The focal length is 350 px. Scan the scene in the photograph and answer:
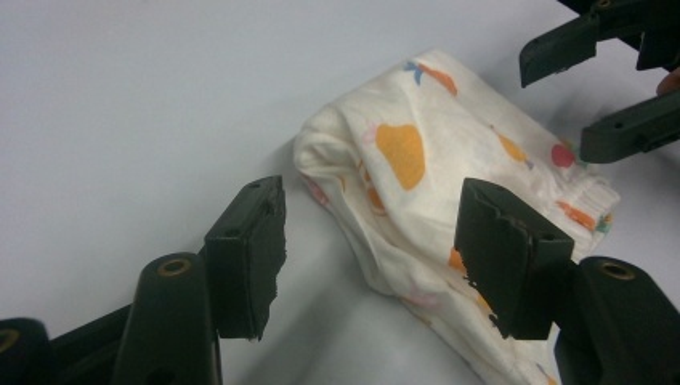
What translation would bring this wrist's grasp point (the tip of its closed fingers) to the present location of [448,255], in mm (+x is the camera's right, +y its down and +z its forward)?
(31, 16, 16)

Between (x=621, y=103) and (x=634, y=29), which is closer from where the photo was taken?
(x=634, y=29)

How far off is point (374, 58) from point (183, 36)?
0.115 m

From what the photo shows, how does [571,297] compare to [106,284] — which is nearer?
[571,297]

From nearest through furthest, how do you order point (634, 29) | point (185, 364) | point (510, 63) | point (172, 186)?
point (185, 364), point (172, 186), point (634, 29), point (510, 63)

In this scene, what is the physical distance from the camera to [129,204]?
0.143 meters

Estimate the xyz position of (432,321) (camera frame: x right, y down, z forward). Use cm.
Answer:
(3.7, 5.3, 14.2)

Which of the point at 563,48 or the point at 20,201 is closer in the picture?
the point at 20,201

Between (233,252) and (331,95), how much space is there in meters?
0.148

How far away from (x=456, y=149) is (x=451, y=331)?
7.6 centimetres

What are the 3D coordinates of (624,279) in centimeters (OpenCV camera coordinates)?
(5.1, 1.6, 6.2)

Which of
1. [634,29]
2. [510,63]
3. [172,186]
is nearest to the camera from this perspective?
[172,186]

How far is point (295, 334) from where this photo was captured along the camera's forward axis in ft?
0.434

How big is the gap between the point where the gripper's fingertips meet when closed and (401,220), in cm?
2.3

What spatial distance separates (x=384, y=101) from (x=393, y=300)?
8.5 cm

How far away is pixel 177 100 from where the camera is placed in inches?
6.85

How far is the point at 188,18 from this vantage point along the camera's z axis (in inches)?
8.09

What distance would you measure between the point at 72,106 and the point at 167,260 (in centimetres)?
13.7

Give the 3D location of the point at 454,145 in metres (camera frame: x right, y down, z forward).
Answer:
(0.051, -0.021, 0.156)

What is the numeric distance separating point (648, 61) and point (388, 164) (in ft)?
0.591

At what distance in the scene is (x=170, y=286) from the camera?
0.063 m

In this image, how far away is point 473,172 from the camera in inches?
5.99

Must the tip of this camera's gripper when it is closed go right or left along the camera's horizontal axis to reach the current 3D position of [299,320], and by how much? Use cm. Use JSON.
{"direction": "left", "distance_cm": 2.6}

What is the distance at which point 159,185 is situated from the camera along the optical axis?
15.0cm

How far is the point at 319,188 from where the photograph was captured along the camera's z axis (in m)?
0.152

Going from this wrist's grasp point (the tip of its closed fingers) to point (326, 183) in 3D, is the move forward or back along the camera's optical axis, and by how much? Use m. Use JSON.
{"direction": "forward", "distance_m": 0.032}

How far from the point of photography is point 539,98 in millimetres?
244
